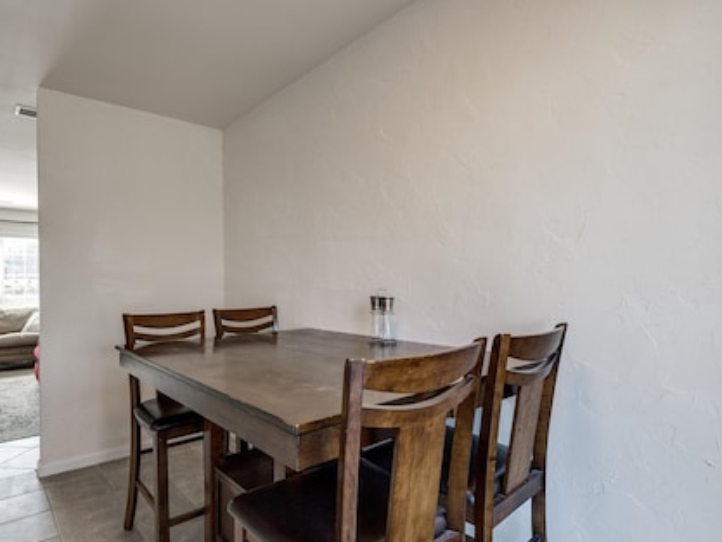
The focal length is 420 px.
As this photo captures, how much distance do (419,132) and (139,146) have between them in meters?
2.16

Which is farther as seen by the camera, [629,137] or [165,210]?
[165,210]

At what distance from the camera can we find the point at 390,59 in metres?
2.11

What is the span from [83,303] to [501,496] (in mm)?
2708

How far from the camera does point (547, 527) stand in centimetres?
150

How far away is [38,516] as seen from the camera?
1.95m

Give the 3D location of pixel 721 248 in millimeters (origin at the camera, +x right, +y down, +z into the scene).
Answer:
(939, -56, 1202)

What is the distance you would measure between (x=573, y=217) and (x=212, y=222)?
2.69 meters

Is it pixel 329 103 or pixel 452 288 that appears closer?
pixel 452 288

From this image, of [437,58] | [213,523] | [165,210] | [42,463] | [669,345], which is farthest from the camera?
[165,210]

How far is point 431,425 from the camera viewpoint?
86 centimetres

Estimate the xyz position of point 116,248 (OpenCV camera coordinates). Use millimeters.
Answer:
(-1729, -156, 2828)

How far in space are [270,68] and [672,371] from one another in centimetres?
242

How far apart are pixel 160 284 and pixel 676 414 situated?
9.86 feet

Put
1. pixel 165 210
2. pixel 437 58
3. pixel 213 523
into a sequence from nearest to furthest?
pixel 213 523, pixel 437 58, pixel 165 210

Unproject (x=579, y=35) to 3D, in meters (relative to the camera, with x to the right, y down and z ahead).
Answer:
(0.71, -0.77, 1.49)

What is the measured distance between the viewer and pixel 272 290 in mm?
2869

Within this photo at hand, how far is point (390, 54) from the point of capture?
2113mm

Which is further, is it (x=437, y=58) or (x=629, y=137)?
(x=437, y=58)

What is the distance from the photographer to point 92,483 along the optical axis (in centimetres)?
233

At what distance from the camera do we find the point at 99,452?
2655mm

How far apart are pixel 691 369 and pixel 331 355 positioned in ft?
3.63

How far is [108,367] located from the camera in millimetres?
2732
